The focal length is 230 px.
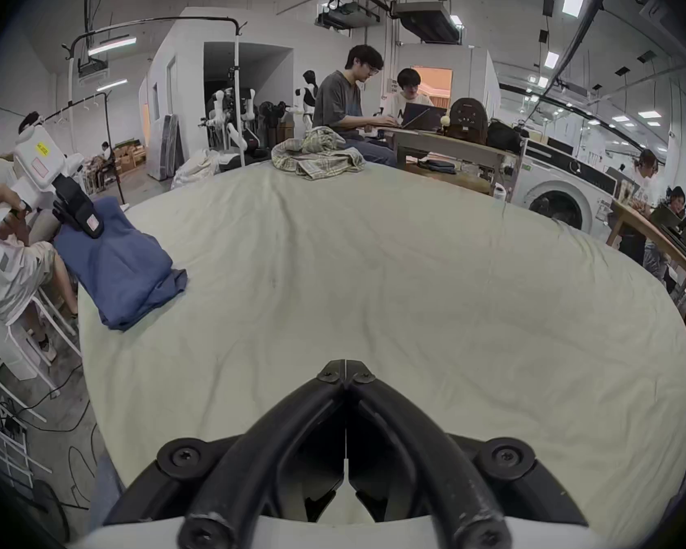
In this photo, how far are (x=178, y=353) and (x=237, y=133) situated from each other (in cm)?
292.8

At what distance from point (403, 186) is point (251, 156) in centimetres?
245.6

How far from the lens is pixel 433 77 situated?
4.032 metres

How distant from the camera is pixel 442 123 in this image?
104.7cm

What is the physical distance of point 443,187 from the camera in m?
0.744

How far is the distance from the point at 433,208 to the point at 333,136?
59.1cm

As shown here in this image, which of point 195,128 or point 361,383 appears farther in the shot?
point 195,128

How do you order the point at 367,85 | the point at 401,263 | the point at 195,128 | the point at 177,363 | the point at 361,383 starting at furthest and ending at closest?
1. the point at 367,85
2. the point at 195,128
3. the point at 401,263
4. the point at 177,363
5. the point at 361,383

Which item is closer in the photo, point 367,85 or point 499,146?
point 499,146

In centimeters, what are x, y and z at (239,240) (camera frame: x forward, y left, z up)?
(39.2, 18.9, 6.0)

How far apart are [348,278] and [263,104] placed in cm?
510.6

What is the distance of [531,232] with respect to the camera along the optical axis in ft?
1.622

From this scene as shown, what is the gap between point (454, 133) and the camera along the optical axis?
1045 millimetres

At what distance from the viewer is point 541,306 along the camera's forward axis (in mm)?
274

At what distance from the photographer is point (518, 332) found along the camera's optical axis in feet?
0.793

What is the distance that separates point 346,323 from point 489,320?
0.616 ft

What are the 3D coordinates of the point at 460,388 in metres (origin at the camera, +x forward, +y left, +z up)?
(0.194, -0.115, -0.114)

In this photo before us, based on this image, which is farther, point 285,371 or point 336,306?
point 336,306

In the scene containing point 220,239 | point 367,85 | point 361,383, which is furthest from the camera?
point 367,85

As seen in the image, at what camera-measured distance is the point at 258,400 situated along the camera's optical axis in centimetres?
18.4

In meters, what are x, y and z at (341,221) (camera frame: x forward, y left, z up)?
(0.458, 0.004, 0.107)

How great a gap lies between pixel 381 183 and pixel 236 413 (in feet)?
2.304

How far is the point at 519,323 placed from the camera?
9.96 inches
